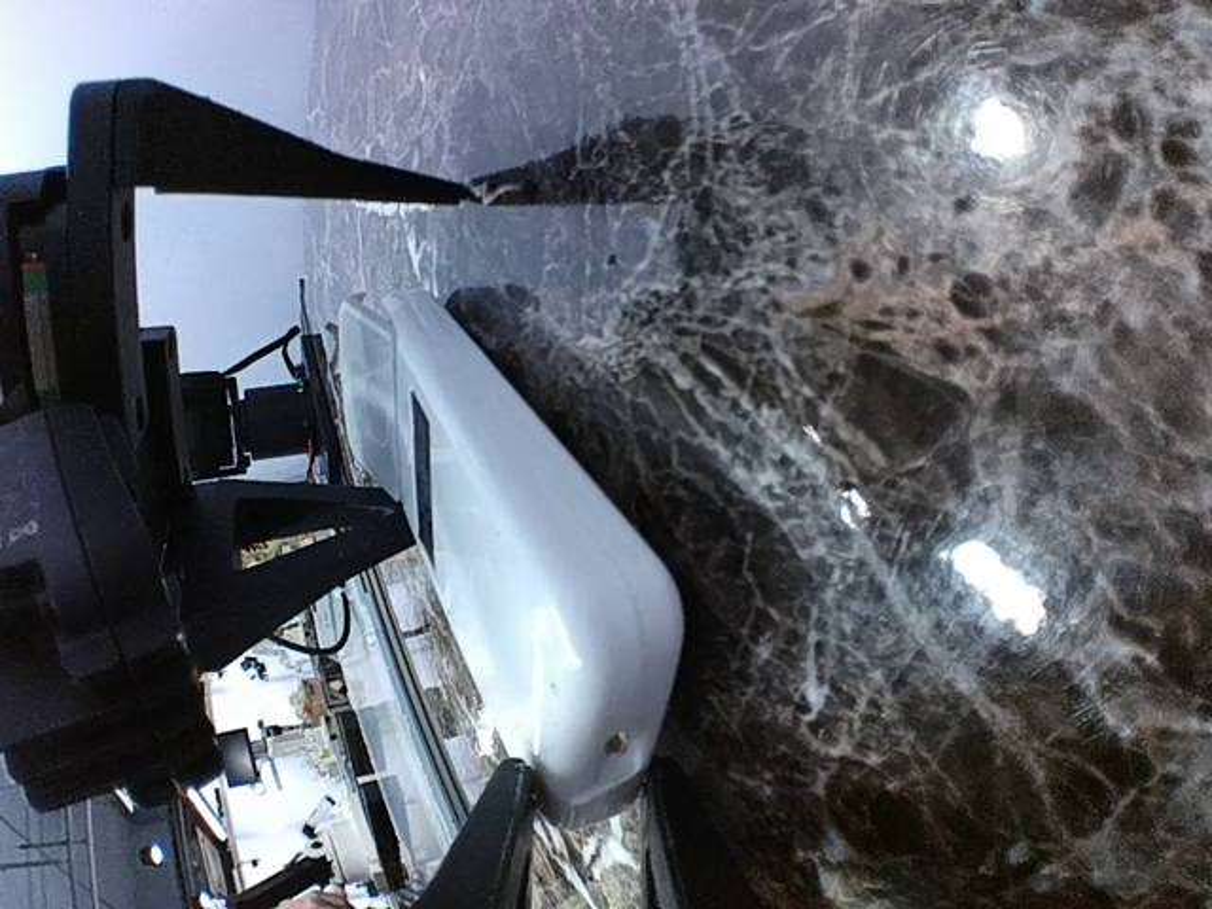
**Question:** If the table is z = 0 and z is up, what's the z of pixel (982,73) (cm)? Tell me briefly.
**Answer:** It's 0.0 centimeters up.

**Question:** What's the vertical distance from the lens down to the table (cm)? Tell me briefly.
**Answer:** It's 5.0 centimeters up.

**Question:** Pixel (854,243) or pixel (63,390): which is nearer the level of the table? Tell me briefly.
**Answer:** Pixel (854,243) is lower.

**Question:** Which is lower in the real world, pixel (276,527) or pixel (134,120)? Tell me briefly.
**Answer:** Pixel (276,527) is lower.

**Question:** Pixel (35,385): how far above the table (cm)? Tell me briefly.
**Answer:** It's 9.6 centimeters up.

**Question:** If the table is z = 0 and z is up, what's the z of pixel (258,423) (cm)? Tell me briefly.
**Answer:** It's 5.4 centimeters up.

